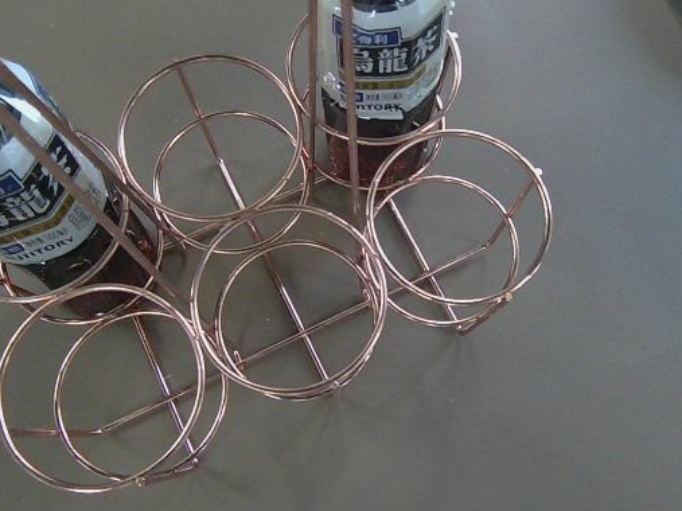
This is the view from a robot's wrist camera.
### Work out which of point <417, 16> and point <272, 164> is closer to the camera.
point <417, 16>

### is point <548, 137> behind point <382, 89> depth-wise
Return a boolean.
true

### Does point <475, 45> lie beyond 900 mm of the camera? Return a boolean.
false

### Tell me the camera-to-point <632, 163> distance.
420 mm

